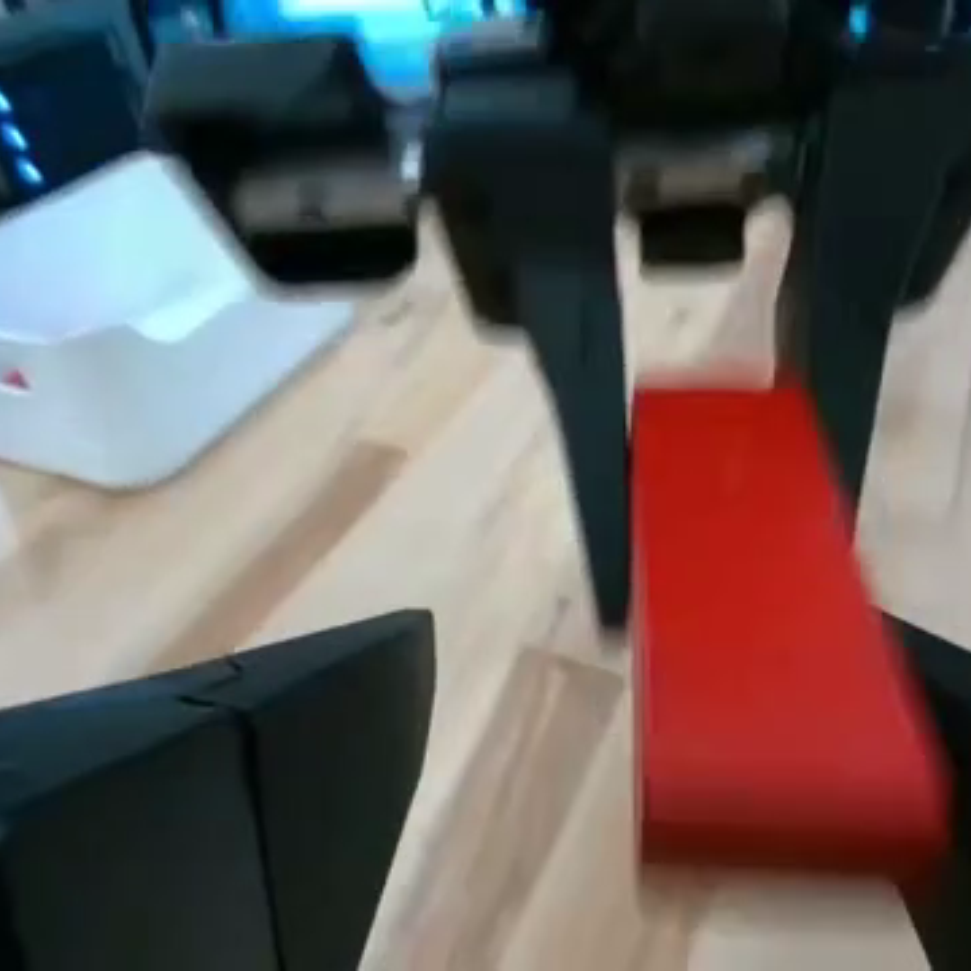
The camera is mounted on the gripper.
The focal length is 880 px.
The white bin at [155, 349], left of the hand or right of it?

left

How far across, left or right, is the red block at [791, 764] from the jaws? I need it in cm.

right 1.1 centimetres

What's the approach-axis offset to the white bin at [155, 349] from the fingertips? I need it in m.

approximately 0.266 metres

